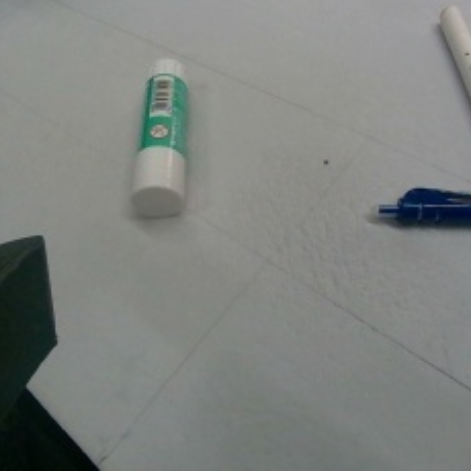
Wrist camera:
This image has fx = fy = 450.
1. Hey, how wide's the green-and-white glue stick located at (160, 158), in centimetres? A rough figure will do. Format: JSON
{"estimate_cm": 2}
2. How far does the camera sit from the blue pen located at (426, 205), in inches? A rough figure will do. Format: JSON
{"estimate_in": 8}
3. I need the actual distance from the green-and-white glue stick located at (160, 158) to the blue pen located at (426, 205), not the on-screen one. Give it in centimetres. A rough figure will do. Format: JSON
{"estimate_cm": 13}
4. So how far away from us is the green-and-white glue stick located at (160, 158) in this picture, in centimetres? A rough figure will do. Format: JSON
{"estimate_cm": 22}
